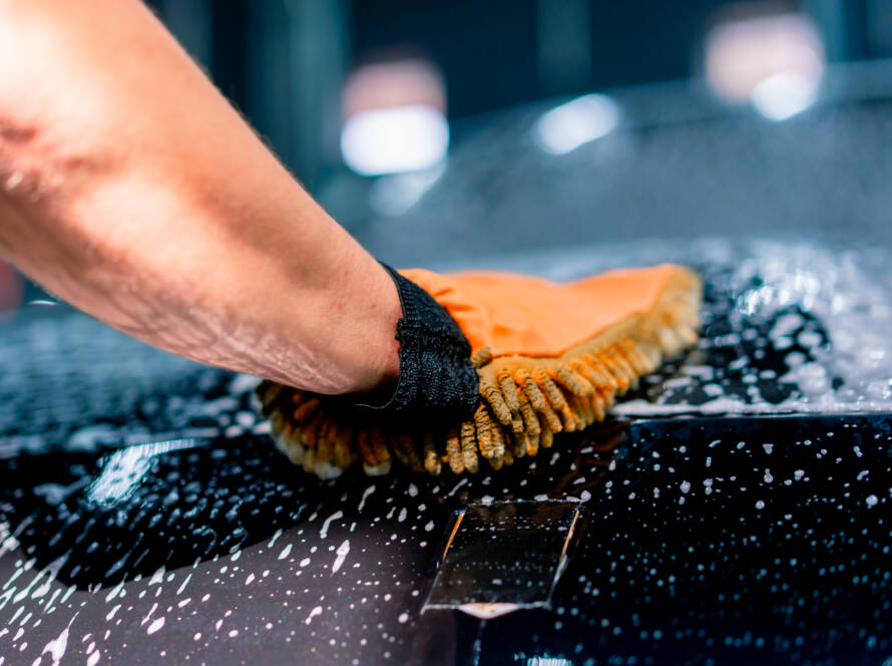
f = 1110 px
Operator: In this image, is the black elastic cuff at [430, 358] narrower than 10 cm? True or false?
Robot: True
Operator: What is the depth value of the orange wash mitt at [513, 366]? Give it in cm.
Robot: 58.9 cm
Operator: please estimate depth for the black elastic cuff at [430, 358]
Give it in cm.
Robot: 55.5 cm
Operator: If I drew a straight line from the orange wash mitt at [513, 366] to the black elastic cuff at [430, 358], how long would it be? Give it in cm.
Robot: 5.6 cm
